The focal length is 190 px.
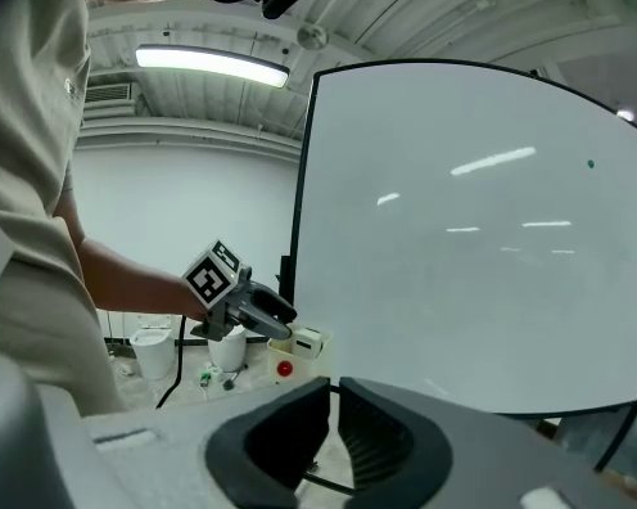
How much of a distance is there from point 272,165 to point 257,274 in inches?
58.60

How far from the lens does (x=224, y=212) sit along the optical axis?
2.301 m

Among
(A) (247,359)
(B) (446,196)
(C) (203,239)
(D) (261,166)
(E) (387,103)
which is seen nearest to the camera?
(B) (446,196)

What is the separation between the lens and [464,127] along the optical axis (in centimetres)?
33.1

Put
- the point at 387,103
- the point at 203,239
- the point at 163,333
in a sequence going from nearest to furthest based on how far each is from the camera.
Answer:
the point at 387,103
the point at 163,333
the point at 203,239

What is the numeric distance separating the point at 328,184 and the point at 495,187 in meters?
0.366

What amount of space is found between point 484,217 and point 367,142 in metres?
0.304

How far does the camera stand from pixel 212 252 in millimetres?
263

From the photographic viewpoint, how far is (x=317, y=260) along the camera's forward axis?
448mm

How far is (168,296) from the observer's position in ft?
0.918

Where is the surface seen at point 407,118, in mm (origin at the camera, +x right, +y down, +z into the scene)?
(199, -322, 384)

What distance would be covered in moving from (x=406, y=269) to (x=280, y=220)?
2.390 meters

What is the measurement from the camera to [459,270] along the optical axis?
0.324 m

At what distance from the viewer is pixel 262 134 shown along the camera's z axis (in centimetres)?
207.7

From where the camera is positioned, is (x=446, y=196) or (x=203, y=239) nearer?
(x=446, y=196)

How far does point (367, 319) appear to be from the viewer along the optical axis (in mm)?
391

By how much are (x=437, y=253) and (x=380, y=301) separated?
15.2cm

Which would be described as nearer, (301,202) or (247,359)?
(301,202)

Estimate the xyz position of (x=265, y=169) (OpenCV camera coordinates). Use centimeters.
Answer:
(-71.9, -115.5, 252.0)

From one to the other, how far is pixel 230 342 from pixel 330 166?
179.4 centimetres

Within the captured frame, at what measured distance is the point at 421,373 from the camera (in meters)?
0.330

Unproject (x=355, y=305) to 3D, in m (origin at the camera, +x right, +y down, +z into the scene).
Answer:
(0.080, 0.110, 0.405)

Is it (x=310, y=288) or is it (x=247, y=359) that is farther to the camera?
(x=247, y=359)
